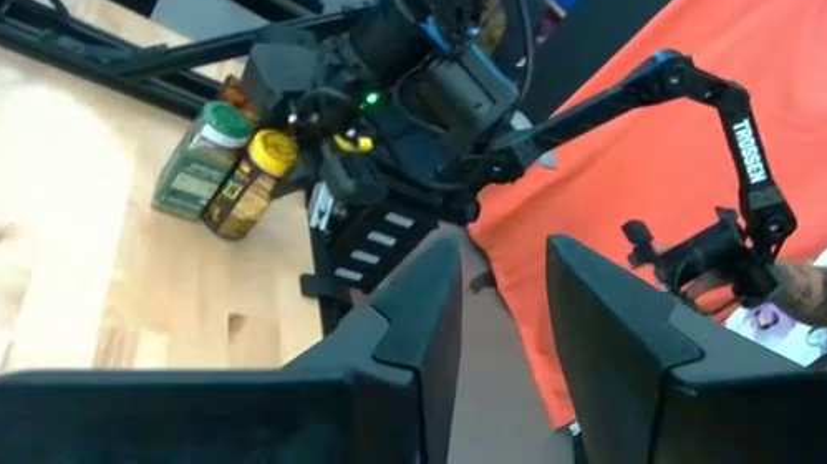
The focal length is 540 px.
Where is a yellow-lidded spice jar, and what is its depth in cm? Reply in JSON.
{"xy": [237, 206], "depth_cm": 49.2}
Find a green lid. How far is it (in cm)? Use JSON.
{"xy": [222, 116], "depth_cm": 46.1}
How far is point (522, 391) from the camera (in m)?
2.09
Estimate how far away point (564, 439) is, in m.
2.03
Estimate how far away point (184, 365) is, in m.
0.40
